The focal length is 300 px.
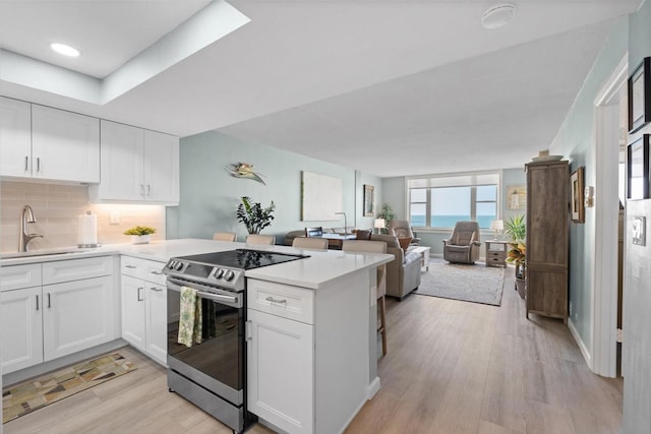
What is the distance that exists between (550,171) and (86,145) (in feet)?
15.8

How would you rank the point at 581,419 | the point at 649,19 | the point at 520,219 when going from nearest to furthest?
the point at 649,19 → the point at 581,419 → the point at 520,219

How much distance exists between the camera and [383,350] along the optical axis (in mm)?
2721

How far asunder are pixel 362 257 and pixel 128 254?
2061mm

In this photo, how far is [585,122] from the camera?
2838mm

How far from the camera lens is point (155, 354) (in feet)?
8.02

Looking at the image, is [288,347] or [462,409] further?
[462,409]

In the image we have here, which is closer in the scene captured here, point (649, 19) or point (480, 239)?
point (649, 19)

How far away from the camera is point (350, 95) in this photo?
3125 mm

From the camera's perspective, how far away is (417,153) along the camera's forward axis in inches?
238

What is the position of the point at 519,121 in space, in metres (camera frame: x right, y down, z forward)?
(2.54, -1.25, 3.98)

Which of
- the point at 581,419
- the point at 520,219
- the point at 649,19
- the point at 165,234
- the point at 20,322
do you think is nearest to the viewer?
the point at 649,19

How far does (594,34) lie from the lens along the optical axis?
6.88 ft

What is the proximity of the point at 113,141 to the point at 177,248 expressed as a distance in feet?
4.27

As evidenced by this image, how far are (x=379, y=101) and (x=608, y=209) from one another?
2207mm

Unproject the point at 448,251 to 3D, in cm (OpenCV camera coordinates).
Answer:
(301, 85, 747)

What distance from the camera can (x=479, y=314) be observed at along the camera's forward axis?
3.74 meters

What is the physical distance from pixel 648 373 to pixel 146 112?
12.5 feet

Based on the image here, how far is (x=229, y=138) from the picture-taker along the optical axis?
4.71 metres

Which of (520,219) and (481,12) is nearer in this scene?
(481,12)

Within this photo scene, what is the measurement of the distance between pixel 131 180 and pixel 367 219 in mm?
6824

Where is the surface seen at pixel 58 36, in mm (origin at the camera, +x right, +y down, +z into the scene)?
(-1790, -1214, 2041)

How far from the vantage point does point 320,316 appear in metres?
1.59
